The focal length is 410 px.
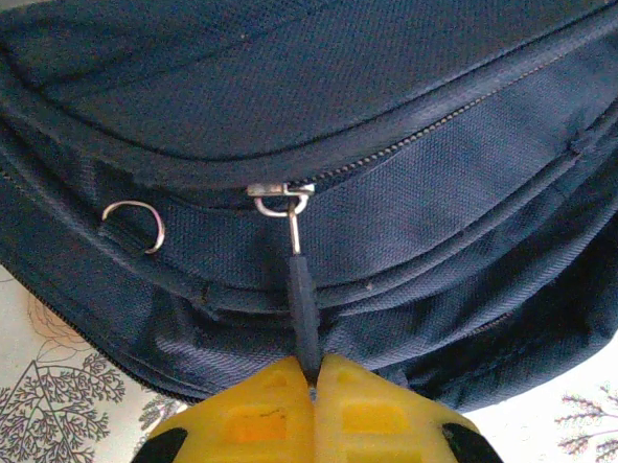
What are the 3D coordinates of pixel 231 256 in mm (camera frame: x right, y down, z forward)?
(-19, 6, 102)

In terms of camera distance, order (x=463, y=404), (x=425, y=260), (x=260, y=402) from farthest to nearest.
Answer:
(x=463, y=404) > (x=425, y=260) > (x=260, y=402)

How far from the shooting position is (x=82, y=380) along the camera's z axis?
16.6 cm

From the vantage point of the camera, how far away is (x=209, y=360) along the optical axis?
109mm

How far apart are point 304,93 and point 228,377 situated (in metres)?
0.076

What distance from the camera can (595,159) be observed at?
0.134 meters

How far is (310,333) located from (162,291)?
4.6 centimetres

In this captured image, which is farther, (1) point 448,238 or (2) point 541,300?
(2) point 541,300

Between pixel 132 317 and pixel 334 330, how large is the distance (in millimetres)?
57

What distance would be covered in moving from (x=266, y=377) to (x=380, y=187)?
0.054m

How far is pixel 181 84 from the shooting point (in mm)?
89

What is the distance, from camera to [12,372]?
16.4cm

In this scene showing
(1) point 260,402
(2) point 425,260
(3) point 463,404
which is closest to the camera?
(1) point 260,402

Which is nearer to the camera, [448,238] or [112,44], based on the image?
[112,44]

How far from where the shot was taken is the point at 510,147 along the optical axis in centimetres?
11.7

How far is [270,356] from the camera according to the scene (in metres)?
0.108

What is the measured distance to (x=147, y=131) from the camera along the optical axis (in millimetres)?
87

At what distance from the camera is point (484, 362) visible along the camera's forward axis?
0.160 m

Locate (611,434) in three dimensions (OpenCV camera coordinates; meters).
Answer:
(0.134, 0.090, 0.180)

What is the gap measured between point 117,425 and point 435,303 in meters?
0.135

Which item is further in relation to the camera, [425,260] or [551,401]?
[551,401]

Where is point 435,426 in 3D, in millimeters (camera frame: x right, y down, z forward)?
(20, 30, 63)
